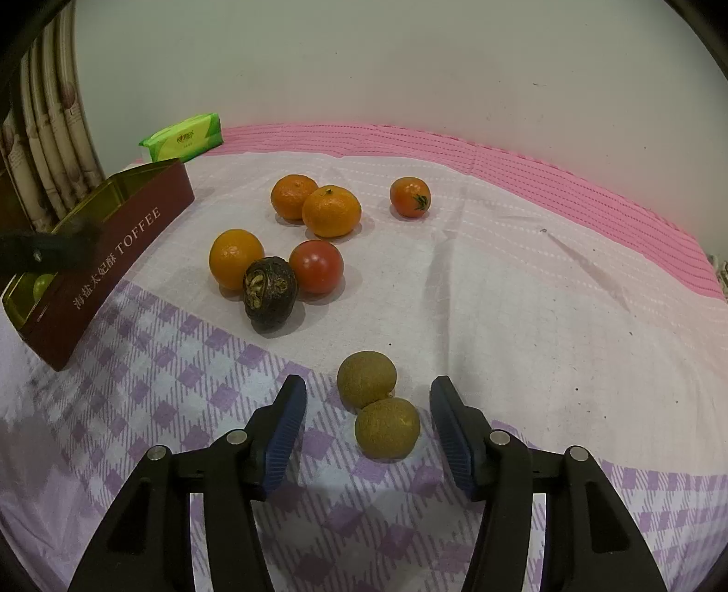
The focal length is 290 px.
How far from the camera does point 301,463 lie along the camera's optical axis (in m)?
0.100

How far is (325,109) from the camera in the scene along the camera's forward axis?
399mm

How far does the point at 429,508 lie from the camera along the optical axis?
0.281ft

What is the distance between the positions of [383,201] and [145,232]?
8.61 inches

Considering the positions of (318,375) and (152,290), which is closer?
(318,375)

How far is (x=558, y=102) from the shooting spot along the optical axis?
254mm

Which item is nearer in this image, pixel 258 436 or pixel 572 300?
pixel 258 436

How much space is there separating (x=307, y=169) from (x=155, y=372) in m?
0.245

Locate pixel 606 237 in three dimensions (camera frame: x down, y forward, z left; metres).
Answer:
(-0.066, 0.218, -0.259)

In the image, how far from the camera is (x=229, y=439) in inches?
2.77

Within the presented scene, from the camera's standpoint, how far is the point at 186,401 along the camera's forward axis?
0.379 ft

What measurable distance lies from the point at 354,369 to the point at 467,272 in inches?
3.82

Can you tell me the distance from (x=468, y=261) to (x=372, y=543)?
162 millimetres

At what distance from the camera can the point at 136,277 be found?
178 millimetres

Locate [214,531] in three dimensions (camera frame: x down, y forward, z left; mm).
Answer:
(50, 39, 32)

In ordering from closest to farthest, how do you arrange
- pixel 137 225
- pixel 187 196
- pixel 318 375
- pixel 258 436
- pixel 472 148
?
pixel 258 436, pixel 318 375, pixel 137 225, pixel 187 196, pixel 472 148

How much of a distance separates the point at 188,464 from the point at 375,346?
0.325 ft

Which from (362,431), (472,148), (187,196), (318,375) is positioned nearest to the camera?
(362,431)

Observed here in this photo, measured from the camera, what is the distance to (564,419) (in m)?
0.106

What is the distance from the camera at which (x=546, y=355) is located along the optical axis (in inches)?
5.10

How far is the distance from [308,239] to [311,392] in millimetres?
115

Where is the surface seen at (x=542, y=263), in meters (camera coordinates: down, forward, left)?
(-0.025, 0.175, -0.128)

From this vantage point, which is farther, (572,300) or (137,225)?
(137,225)
